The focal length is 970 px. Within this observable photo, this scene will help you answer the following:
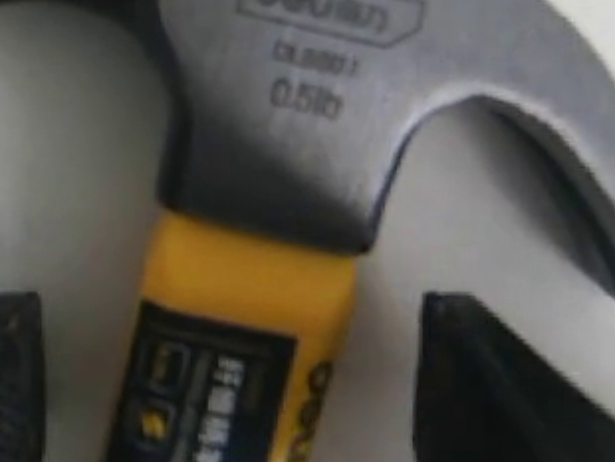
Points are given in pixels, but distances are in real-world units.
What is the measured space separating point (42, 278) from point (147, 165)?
20 mm

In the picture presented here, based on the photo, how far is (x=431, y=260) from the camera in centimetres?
13.8

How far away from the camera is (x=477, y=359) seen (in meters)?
0.102

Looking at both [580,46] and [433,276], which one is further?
[433,276]

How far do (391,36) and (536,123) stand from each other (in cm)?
2.0

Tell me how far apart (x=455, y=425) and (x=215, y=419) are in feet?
0.086

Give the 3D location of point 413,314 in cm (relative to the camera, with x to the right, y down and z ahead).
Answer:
(1.4, 1.1, 13.9)

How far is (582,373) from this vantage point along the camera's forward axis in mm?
146

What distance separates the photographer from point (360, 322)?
137 mm

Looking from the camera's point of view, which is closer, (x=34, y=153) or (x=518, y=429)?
(x=518, y=429)

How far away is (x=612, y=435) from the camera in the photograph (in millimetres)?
90

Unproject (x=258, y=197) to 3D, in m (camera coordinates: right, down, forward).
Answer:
(-0.005, -0.004, 0.108)

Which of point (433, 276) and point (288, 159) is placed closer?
point (288, 159)

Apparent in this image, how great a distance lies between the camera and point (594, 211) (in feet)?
0.398

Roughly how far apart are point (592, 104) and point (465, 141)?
2.6 centimetres

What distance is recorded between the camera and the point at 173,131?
0.106 m

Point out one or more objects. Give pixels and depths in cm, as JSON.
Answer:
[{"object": "hammer", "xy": [270, 98], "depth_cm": 10.4}]

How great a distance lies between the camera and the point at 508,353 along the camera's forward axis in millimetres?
103
